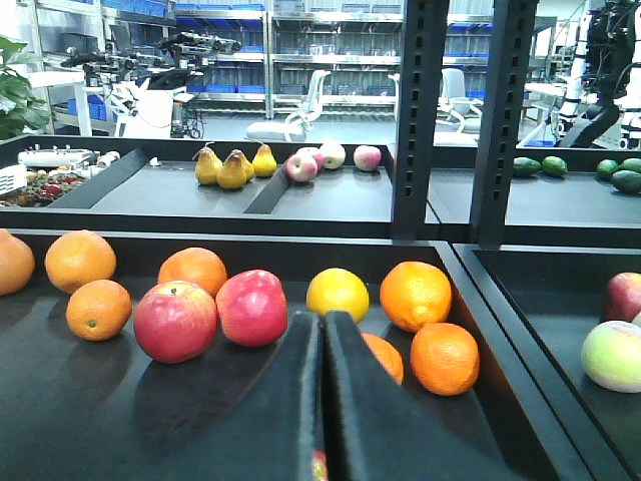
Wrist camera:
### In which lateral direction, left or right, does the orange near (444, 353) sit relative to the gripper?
right

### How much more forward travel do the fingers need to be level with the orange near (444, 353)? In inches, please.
13.5

